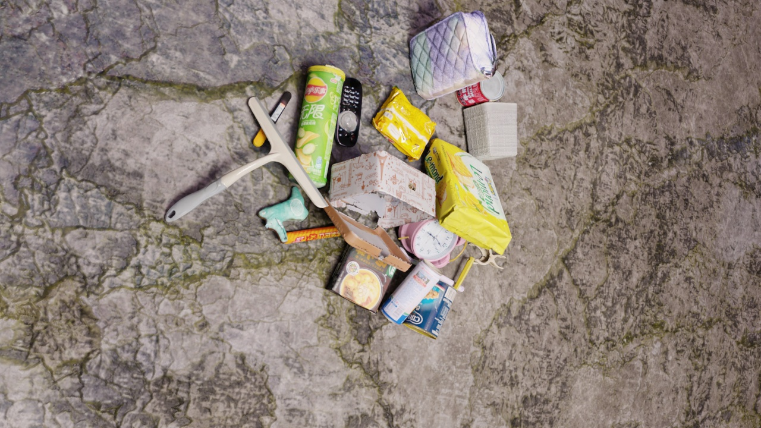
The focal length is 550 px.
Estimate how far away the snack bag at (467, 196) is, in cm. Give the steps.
Edge pixels: (445, 141), (481, 247)
True size: about 22.5 cm
Size in pixels = sqrt((481 - 445)^2 + (247 - 141)^2) = 112 px
Distance = focal length * true size / size in pixels = 550 * 22.5 / 112 = 110.5 cm
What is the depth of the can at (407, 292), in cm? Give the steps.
Edge pixels: (432, 267), (387, 319)
True size: about 13.7 cm
Size in pixels = sqrt((432 - 387)^2 + (319 - 267)^2) = 69 px
Distance = focal length * true size / size in pixels = 550 * 13.7 / 69 = 109.2 cm
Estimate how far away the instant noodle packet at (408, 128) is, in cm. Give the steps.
Edge pixels: (383, 104), (426, 145)
True size: about 12.1 cm
Size in pixels = sqrt((426 - 383)^2 + (145 - 104)^2) = 59 px
Distance = focal length * true size / size in pixels = 550 * 12.1 / 59 = 112.8 cm
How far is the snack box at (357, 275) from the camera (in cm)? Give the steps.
Edge pixels: (336, 265), (387, 289)
True size: about 11.0 cm
Size in pixels = sqrt((387 - 336)^2 + (289 - 265)^2) = 56 px
Distance = focal length * true size / size in pixels = 550 * 11.0 / 56 = 108.0 cm
